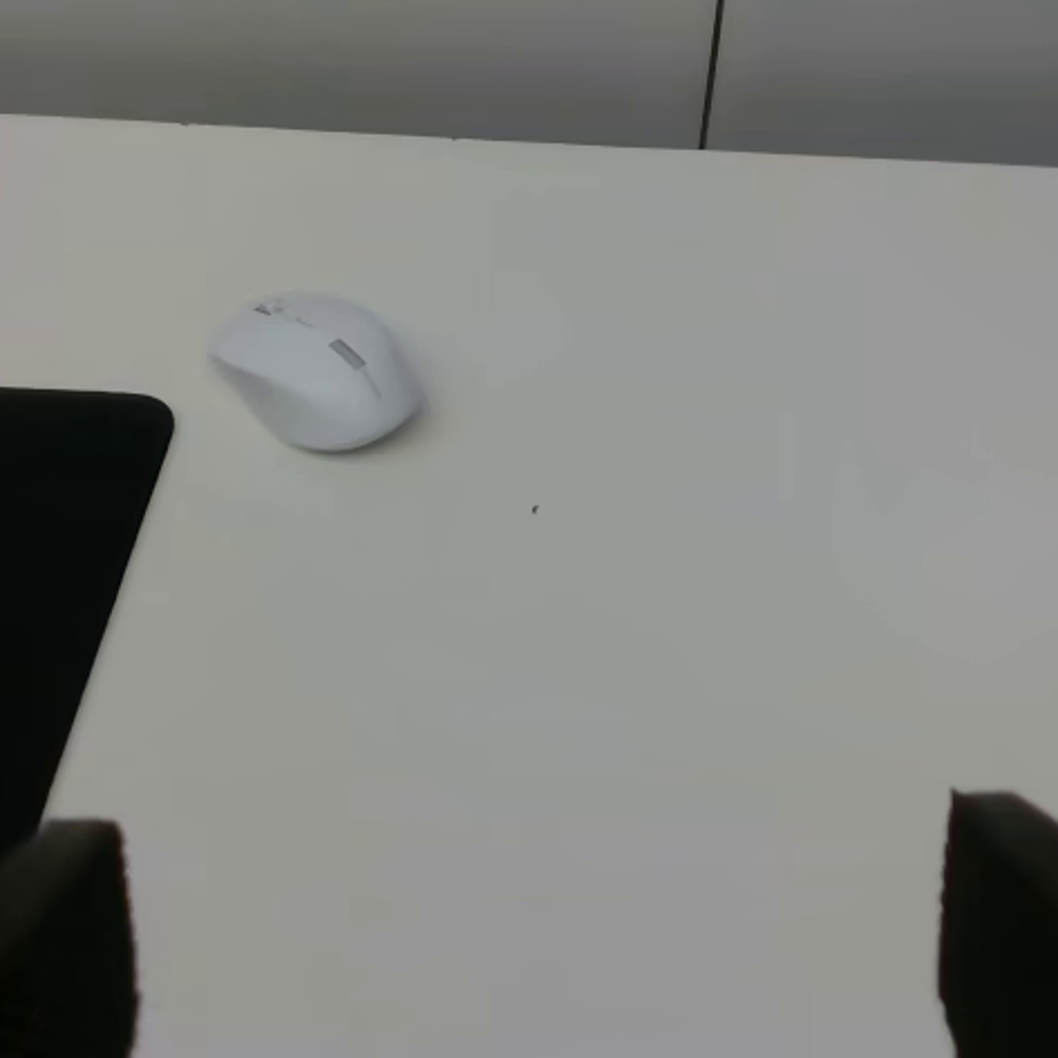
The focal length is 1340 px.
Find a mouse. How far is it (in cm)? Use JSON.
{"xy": [320, 370], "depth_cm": 51.0}
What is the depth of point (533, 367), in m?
0.556
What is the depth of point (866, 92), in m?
0.721
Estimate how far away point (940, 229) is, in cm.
61.6
